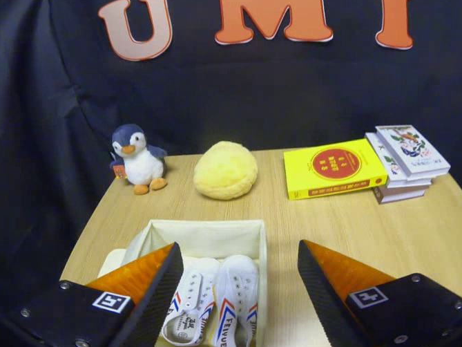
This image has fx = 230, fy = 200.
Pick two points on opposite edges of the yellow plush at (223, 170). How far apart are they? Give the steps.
True span: about 14.6 cm
Edge pixels: (200, 159), (252, 185)
Span in the image = sqrt((252 - 200)^2 + (185 - 159)^2) = 58 px
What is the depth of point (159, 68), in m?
0.714
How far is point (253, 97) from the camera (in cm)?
73.3
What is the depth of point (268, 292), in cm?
34.8
